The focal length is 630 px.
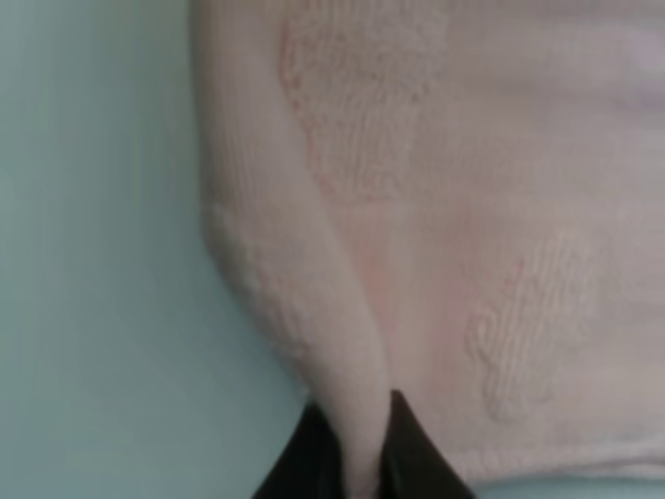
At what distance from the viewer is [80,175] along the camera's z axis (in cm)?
13.6

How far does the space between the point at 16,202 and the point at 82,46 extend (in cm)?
3.7

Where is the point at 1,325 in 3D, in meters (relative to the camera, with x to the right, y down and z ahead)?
(-0.077, 0.017, 0.147)

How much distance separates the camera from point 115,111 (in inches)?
5.18

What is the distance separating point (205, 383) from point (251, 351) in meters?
0.014

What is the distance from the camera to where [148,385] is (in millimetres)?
150

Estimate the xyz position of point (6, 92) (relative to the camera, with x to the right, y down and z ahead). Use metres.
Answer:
(-0.067, -0.033, 0.132)

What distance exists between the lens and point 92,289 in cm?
14.4

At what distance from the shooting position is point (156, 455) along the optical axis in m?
0.155

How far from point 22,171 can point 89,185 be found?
0.015 meters

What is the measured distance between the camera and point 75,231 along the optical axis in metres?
0.140

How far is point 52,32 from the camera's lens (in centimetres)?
12.8

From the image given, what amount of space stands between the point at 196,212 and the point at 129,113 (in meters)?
0.024

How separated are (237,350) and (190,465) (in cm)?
3.3

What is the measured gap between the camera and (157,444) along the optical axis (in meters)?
0.154

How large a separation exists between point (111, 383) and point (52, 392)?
0.015 metres

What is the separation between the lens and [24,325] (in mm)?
147

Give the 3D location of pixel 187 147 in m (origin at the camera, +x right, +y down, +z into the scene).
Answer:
(-0.031, -0.022, 0.134)
